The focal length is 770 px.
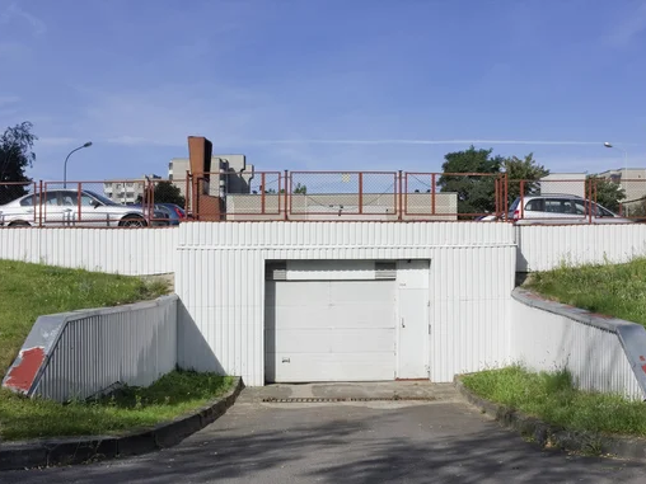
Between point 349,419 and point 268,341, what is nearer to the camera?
point 349,419

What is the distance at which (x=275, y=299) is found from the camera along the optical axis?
17.4 metres

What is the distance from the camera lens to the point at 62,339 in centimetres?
1014

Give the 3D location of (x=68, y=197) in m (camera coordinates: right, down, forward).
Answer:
(-6.99, -1.22, 21.18)

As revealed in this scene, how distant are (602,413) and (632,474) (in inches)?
71.6

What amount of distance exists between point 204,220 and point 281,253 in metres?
1.94

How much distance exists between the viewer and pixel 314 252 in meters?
17.0

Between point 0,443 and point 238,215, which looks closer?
point 0,443

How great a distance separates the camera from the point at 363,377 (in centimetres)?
1737

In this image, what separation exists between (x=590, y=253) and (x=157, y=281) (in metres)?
10.2

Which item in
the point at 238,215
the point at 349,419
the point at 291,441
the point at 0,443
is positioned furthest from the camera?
the point at 238,215

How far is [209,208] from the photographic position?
1824 centimetres

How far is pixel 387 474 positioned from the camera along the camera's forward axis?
7557 millimetres

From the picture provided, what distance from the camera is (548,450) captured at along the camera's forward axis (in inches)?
353

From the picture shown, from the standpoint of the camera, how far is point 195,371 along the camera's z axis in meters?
16.4

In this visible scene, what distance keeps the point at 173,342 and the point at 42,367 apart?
20.6 ft

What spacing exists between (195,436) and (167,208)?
1222cm

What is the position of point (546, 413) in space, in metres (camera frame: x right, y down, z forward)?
(2.98, 2.29, 10.14)

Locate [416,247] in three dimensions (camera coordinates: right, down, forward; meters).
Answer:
(2.09, 0.11, 17.05)

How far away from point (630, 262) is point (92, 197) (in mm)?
13987

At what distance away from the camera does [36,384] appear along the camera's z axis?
979 cm

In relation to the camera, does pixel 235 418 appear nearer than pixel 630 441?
No

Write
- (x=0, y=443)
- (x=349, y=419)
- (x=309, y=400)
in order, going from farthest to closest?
(x=309, y=400) → (x=349, y=419) → (x=0, y=443)
